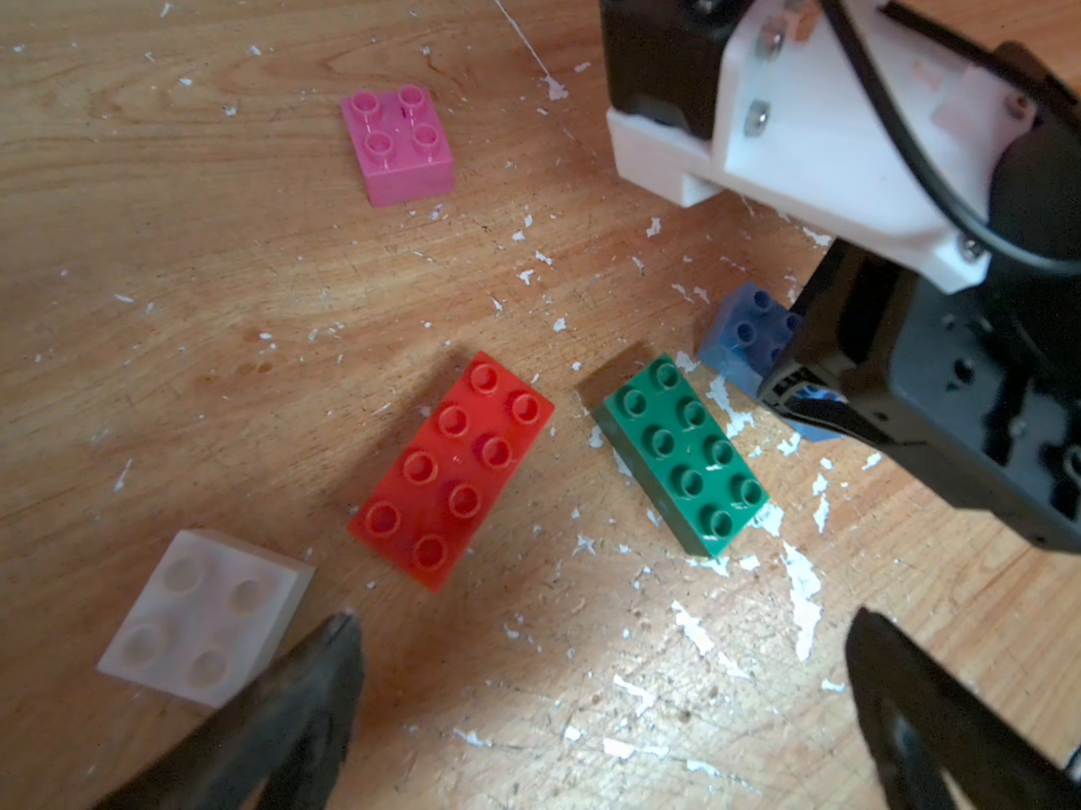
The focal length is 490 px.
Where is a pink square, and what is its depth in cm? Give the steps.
Position in the image: (397, 147)
Endpoints: (357, 157), (443, 129)
Size in the image = √((443 − 357)² + (157 − 129)²) = 90 px
Real size ≈ 3.2 cm
Depth = focal length × real size ÷ size in the image = 490 × 3.2 ÷ 90 = 17.4 cm
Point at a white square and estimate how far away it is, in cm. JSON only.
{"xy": [205, 616], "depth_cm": 12.4}
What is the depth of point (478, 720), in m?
0.15
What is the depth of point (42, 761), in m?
0.12
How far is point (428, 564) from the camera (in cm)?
14.3
